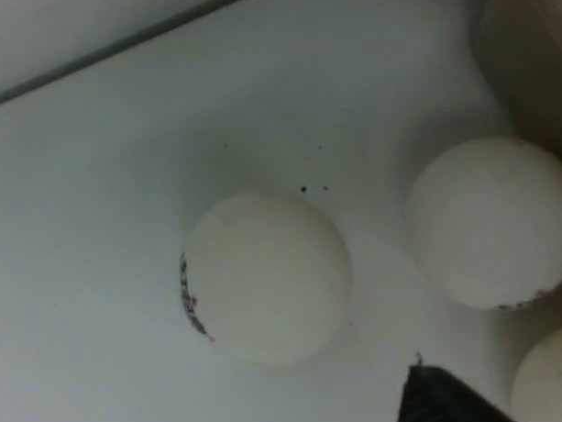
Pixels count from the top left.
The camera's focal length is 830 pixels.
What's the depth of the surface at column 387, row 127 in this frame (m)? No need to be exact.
around 0.23 metres

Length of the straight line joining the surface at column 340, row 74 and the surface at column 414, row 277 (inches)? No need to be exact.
around 2 inches

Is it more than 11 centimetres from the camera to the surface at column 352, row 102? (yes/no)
yes

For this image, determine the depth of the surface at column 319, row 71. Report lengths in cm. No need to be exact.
around 23 centimetres

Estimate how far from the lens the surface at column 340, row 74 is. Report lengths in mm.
around 228 millimetres

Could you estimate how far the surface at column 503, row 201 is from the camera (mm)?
around 186 millimetres

